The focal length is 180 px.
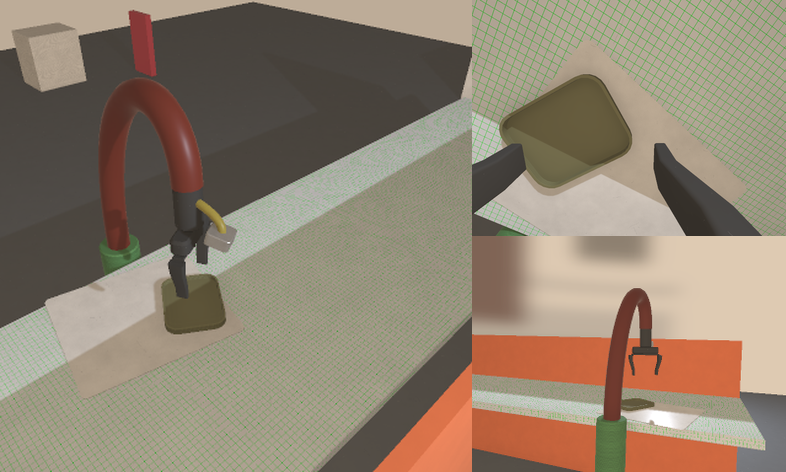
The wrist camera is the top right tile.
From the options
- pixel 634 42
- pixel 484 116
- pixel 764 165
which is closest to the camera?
pixel 634 42

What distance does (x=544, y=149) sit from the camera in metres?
0.247

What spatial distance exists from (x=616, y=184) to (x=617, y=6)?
9.21 inches

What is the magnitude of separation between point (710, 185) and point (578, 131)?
8.24 inches

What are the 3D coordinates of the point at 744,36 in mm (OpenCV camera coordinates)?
(138, -97, 213)

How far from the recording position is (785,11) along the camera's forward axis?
0.677ft

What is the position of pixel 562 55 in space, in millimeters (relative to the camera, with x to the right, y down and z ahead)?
(-81, -76, 217)

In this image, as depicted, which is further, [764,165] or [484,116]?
[764,165]

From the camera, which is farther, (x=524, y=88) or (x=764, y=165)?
(x=764, y=165)

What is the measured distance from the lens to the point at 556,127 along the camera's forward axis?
23.8 centimetres

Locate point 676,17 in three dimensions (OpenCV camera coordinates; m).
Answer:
(0.055, -0.117, 0.207)

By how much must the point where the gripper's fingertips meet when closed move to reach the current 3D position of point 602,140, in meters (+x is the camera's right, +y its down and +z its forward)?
(-0.008, 0.004, 0.122)

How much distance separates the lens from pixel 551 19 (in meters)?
0.206

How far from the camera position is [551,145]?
0.245 m

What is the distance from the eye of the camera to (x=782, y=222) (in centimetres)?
29.2

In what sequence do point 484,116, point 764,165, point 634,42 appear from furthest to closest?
point 764,165
point 484,116
point 634,42

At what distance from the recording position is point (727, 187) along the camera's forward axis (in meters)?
0.271

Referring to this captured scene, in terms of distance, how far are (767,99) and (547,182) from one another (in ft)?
1.061

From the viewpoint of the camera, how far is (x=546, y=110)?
9.11 inches

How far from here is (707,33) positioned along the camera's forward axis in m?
0.212

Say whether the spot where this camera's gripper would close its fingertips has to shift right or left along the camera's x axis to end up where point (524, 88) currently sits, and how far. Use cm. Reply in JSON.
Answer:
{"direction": "left", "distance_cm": 10.6}

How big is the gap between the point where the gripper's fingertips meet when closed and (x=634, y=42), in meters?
0.153

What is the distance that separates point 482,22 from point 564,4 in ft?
0.320

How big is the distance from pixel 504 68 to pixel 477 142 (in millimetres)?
115

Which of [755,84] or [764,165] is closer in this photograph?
[755,84]

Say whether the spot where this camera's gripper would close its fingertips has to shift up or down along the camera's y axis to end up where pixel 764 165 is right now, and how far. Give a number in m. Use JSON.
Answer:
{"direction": "down", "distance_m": 0.044}

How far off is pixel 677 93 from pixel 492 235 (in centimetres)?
141.6
